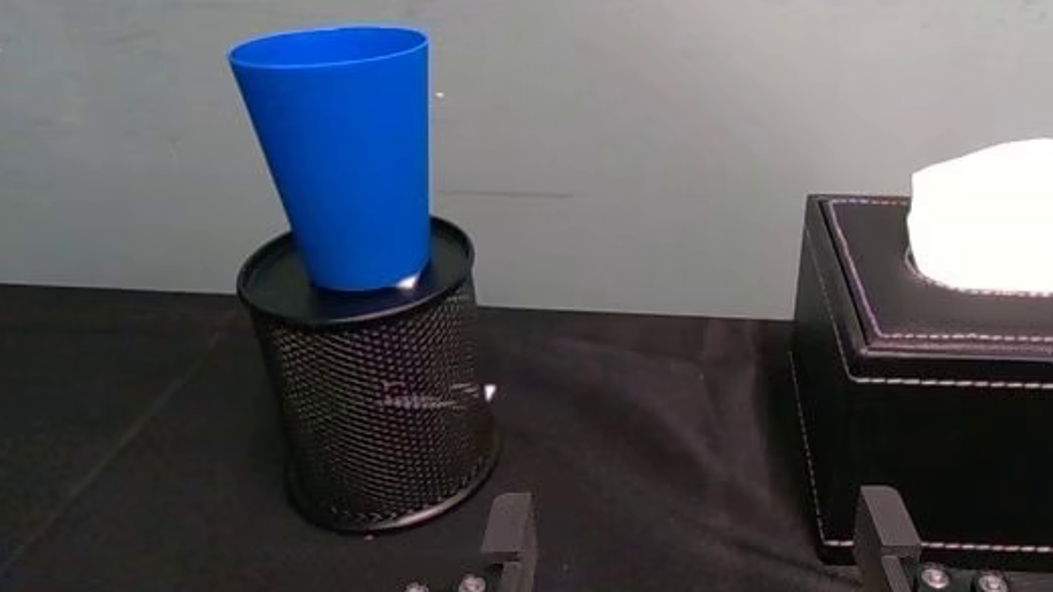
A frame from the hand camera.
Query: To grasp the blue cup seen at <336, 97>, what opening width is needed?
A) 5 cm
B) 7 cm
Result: A) 5 cm
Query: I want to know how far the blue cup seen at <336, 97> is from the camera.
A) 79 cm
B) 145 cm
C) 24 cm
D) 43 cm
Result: C) 24 cm
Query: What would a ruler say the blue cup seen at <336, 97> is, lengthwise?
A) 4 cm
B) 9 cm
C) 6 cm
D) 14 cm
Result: B) 9 cm
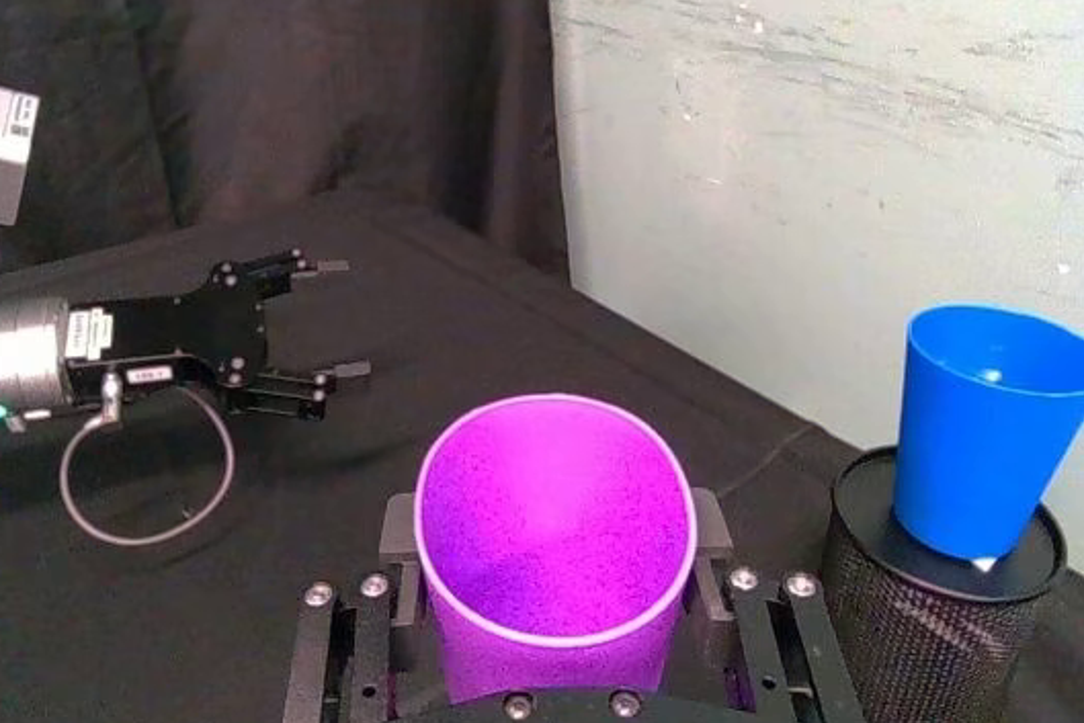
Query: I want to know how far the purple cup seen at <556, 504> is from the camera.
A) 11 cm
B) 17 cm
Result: B) 17 cm
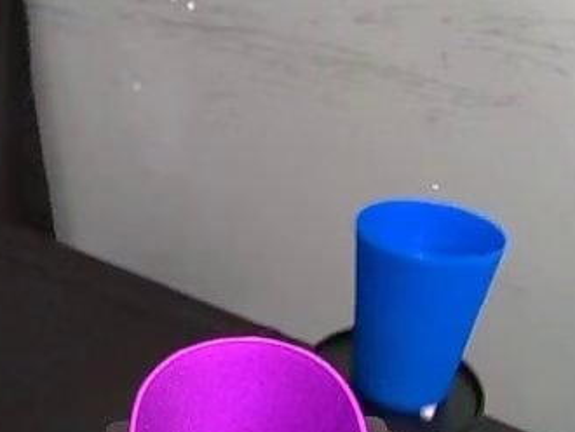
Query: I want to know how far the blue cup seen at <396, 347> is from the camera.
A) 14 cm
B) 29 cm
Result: B) 29 cm
